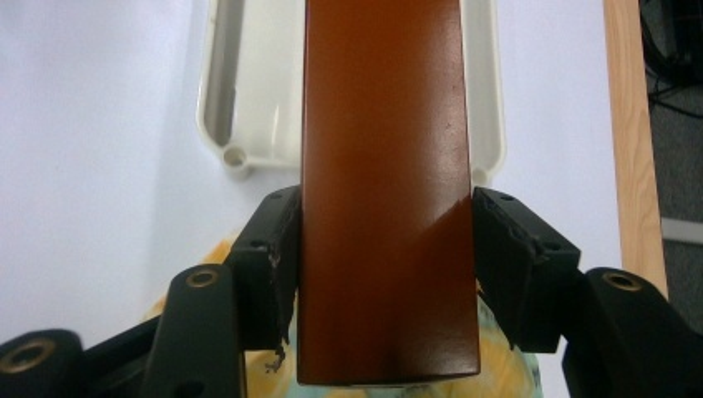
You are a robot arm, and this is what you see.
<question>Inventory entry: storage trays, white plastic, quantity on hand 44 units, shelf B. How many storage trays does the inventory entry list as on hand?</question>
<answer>The entry lists 44 units on hand.</answer>
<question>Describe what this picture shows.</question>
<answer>A black gripper holds a glossy reddish-brown block above a white tabletop, with a white plastic tray and a yellowish patterned item partly hidden behind it.</answer>
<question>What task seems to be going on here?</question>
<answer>Gripping and moving a brown block</answer>
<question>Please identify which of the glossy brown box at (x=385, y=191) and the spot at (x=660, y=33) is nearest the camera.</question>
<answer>the glossy brown box at (x=385, y=191)</answer>
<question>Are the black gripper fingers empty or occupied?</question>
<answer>Occupied</answer>
